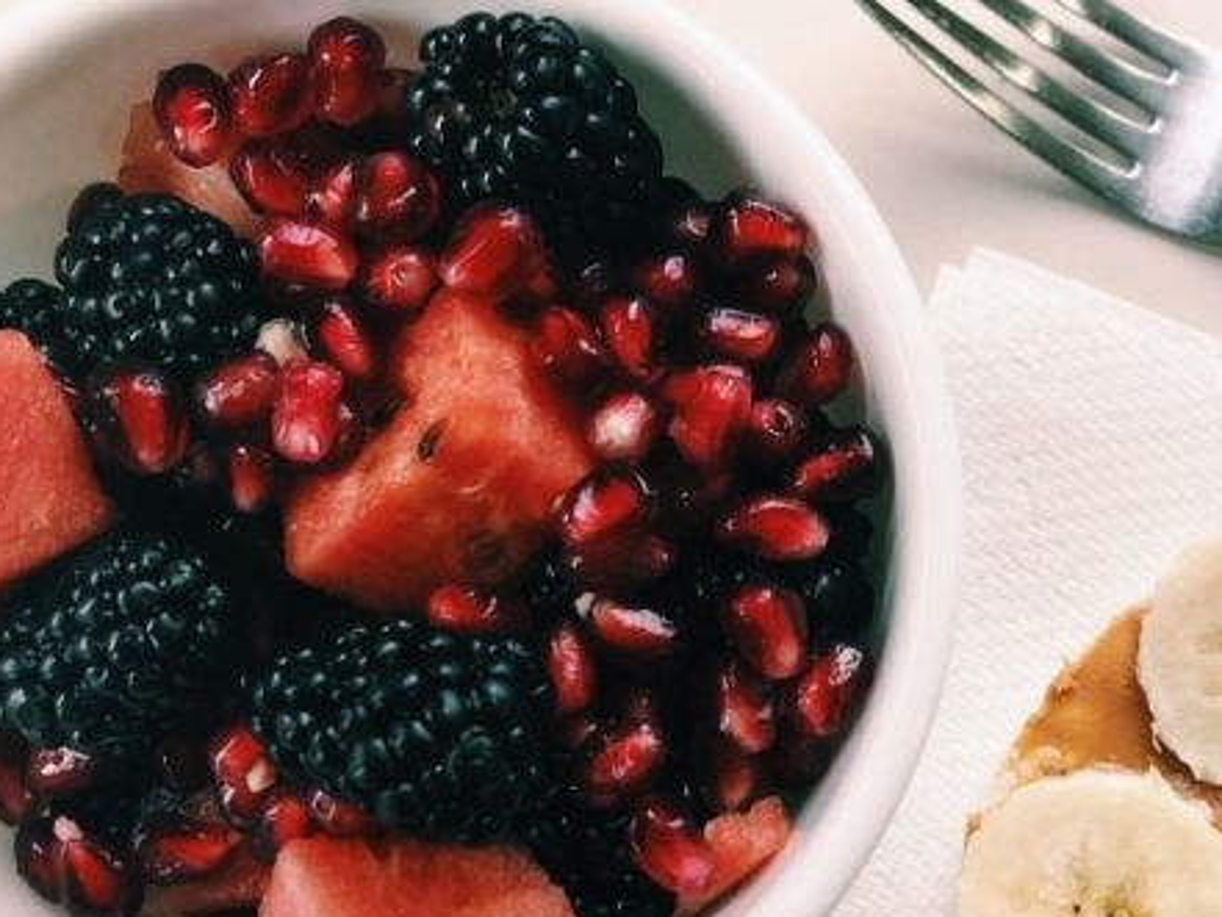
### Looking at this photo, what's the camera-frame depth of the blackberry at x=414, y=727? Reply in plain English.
28.0cm from the camera.

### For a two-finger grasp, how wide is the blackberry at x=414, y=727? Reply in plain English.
Around 1.8cm across.

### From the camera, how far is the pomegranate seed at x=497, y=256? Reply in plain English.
The camera is 29.1cm from the pomegranate seed at x=497, y=256.

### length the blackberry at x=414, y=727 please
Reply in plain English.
2.7cm or so.

